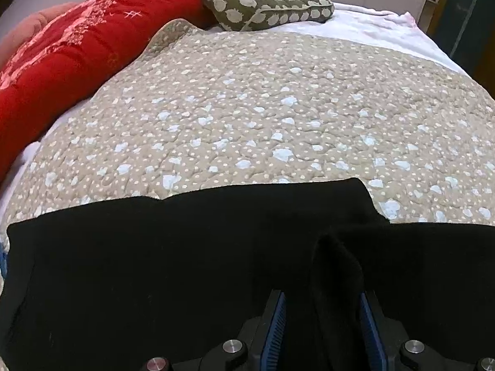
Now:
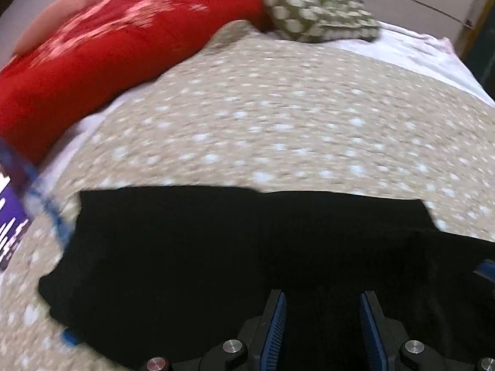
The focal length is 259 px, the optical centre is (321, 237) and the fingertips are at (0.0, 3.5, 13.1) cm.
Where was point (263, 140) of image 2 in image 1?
[182, 138]
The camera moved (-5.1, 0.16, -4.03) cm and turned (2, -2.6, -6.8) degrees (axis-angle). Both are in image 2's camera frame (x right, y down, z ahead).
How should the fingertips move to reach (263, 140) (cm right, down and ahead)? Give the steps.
Same point in image 1: (182, 138)
Lens distortion: too large to triangulate
Depth ≈ 25.7 cm
Right of the camera ≈ -6.1 cm
Down from the camera ≈ -10.3 cm
From the fingertips = (right, down, depth) − fingertips = (-6.1, -10.3, 25.7) − (0.0, 3.5, 13.1) = (-6.1, -13.8, 12.6) cm
Is that point where the fingertips would close? no
